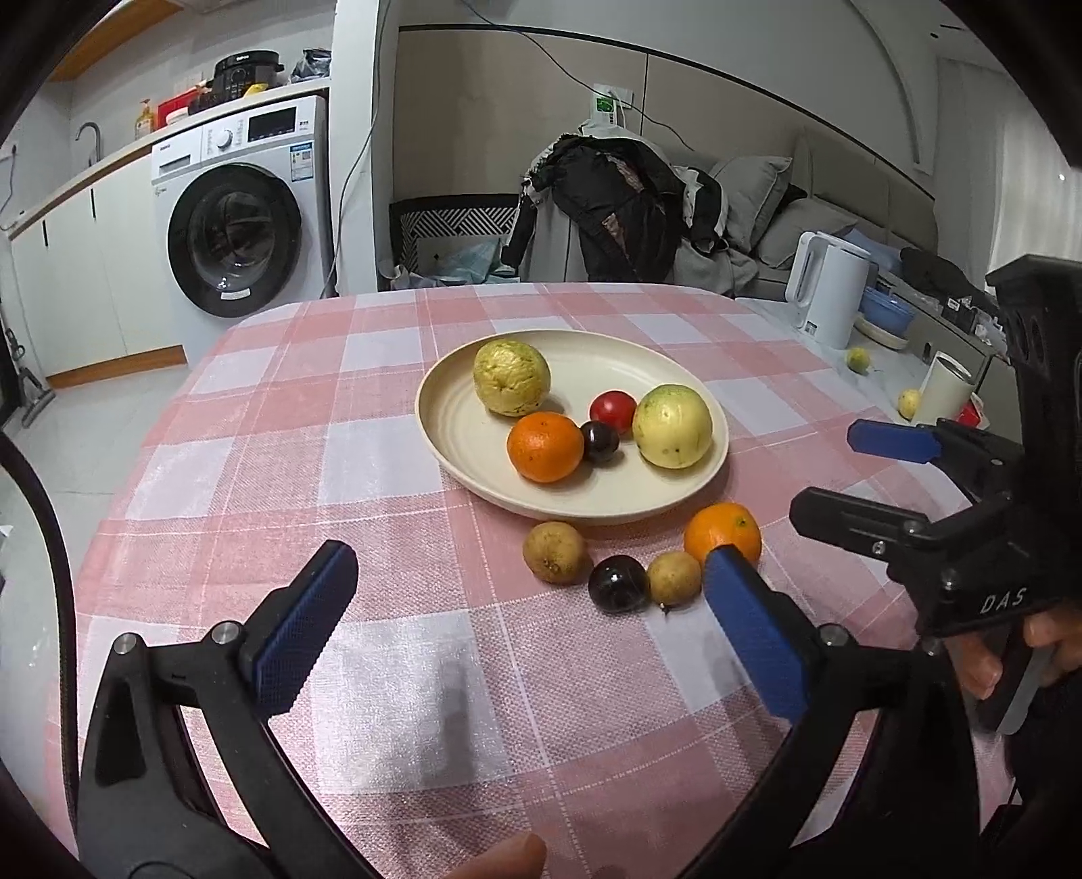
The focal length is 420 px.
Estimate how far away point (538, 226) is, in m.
1.208
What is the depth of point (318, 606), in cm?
8.4
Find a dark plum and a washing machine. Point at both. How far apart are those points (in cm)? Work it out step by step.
Dark plum: pixel (600, 440), depth ≈ 23.2 cm
Washing machine: pixel (237, 224), depth ≈ 102.4 cm
Difference in the image plane ≈ 122.4 cm
Depth difference = 102.4 - 23.2 = 79.2 cm
Straight-line distance = sqrt(difference in the image plane^2 + depth difference^2) = sqrt(122.4^2 + 79.2^2) = 145.8 cm
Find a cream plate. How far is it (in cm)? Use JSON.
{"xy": [474, 433], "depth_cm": 25.6}
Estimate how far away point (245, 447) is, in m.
0.233
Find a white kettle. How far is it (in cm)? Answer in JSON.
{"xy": [829, 288], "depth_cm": 63.1}
